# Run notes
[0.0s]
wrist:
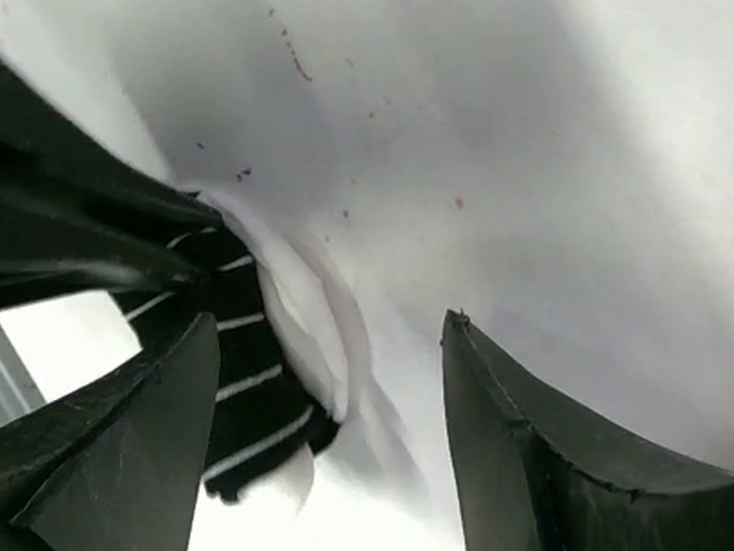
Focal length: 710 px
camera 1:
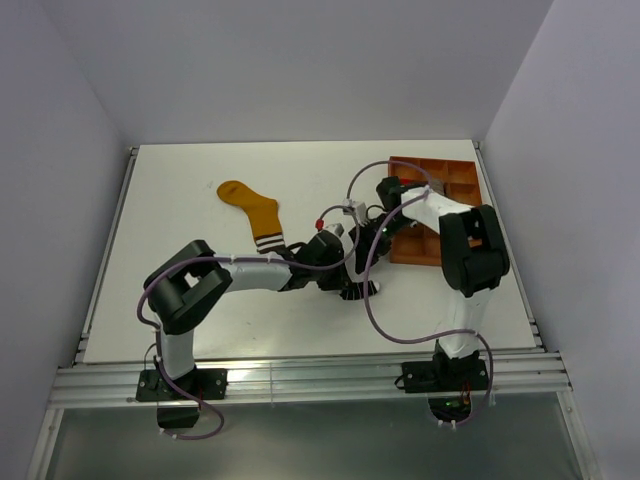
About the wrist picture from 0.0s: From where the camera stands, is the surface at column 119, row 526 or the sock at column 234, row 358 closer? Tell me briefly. It's the surface at column 119, row 526.
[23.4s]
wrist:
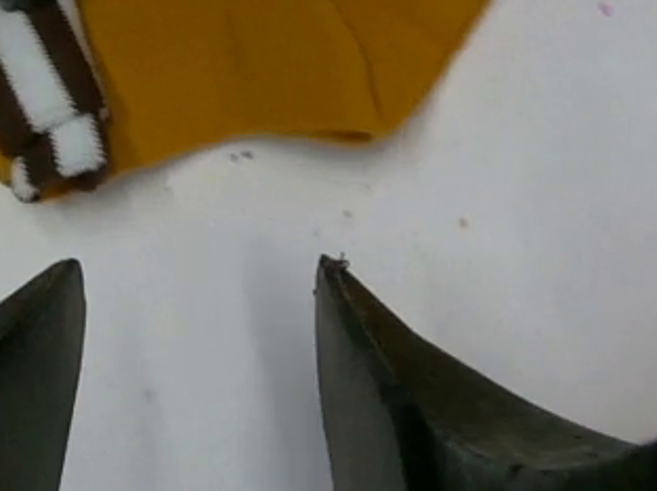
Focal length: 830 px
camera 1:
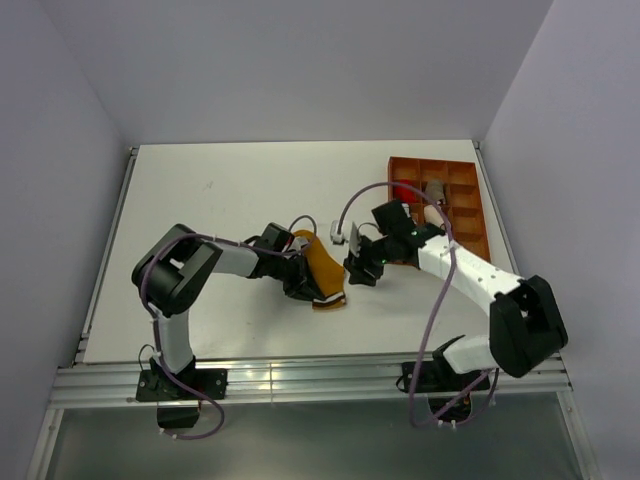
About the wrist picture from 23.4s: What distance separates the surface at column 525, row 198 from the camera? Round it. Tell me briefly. Somewhere near 0.23 meters.
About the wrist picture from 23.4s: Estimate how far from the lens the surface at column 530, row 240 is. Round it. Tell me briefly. Somewhere near 0.24 meters.
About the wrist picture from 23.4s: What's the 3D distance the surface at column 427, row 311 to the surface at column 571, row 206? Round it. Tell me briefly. Roughly 0.05 meters in a straight line.
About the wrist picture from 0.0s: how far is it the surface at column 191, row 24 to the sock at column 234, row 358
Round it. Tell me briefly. That's roughly 0.09 meters.
